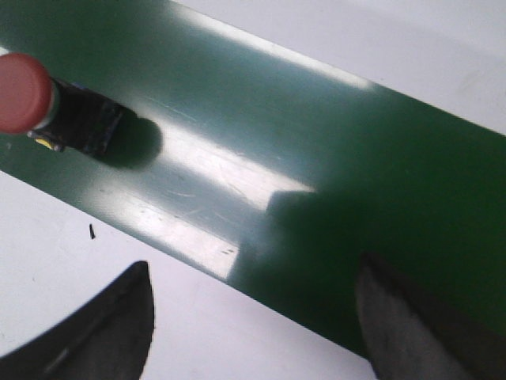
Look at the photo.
Query: In order to align with the red-capped button, should the arm translate left or right?
Result: Going by the photo, left.
Query: How far is the red-capped button from the tool's pointing line, up or down, in the wrist camera image?
Result: Should be 5.1 cm up.
